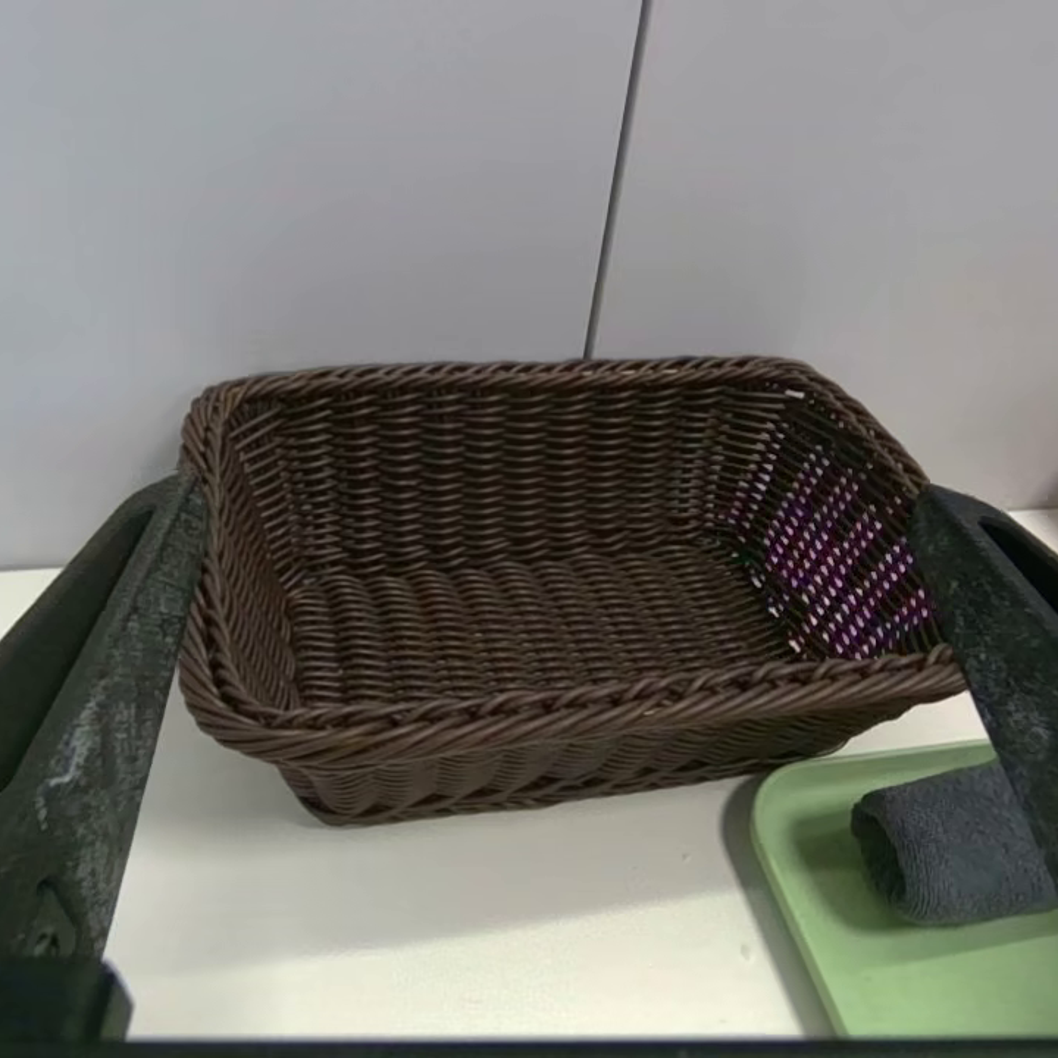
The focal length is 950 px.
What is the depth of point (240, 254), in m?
0.38
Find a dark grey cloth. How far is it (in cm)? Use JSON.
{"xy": [944, 835], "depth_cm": 32.3}
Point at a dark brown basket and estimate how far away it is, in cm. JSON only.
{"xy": [565, 592], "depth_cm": 45.9}
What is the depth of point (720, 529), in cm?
48.6
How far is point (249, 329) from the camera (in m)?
0.40
